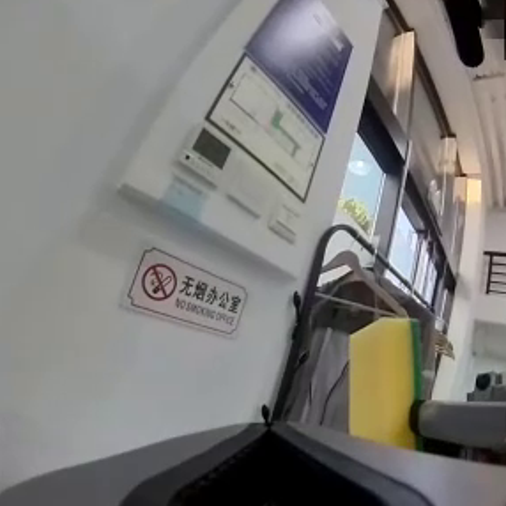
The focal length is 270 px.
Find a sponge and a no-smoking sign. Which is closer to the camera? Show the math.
Sponge: pixel (386, 379), depth ≈ 17.6 cm
No-smoking sign: pixel (184, 291), depth ≈ 50.3 cm
Depths: 17.6 < 50.3
Closer to the camera: sponge
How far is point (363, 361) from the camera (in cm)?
21.0
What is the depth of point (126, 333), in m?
0.434
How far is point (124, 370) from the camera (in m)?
0.435
